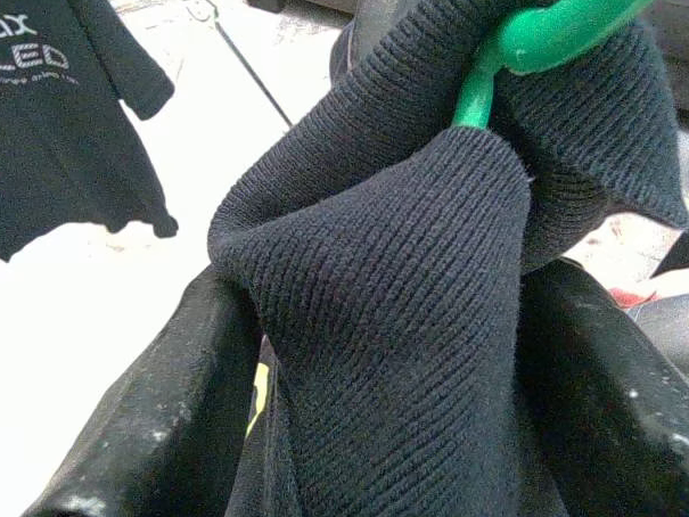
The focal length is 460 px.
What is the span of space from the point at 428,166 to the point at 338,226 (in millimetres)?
15

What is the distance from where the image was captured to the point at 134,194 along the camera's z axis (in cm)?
84.2

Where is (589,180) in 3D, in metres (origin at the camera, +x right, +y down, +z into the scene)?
(0.033, -0.011, 0.062)

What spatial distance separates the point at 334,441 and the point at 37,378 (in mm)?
975

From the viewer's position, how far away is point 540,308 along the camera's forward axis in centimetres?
7.6

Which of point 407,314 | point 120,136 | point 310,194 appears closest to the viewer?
point 407,314

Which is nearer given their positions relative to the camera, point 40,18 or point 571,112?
point 571,112

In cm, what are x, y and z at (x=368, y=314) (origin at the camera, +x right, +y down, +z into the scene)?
(0.3, 0.8, 6.1)

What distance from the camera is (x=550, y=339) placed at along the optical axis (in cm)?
7.2

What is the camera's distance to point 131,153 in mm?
753

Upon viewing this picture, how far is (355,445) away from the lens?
0.063 m

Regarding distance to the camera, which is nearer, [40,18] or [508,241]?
[508,241]

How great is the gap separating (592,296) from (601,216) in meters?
0.013

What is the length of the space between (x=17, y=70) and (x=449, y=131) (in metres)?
0.727

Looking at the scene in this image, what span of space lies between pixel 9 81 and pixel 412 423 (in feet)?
2.468

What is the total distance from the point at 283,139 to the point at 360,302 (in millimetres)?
40

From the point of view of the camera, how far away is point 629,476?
0.056 m

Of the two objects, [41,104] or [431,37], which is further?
[41,104]

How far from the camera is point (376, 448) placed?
0.061 m

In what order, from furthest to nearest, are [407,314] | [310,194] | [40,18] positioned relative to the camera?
[40,18]
[310,194]
[407,314]

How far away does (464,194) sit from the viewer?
6.0 centimetres

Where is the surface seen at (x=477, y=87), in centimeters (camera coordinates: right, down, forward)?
(1.9, -2.4, 6.4)

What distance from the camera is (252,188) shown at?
0.087 meters
